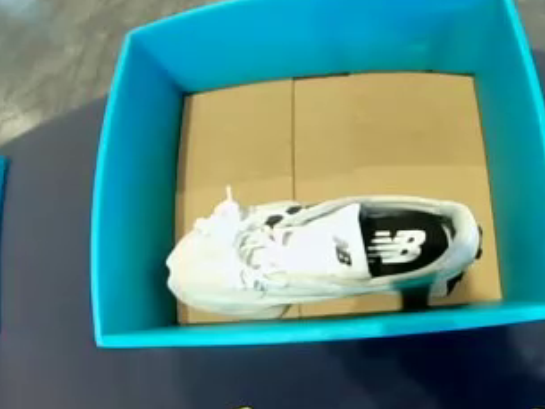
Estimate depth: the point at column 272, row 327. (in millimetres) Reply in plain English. The point at column 272, row 327 appears at a camera distance of 265 millimetres.
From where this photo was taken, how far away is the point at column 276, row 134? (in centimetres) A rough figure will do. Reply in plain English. The distance from the camera to the point at column 276, row 134 is 43 centimetres.
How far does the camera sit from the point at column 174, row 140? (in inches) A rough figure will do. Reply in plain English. The point at column 174, row 140 sits 18 inches from the camera.
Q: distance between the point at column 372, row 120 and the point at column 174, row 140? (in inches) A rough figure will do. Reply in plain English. The point at column 174, row 140 lies at a distance from the point at column 372, row 120 of about 9 inches.
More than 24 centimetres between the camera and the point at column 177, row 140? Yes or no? yes
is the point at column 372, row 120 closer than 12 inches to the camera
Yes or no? no
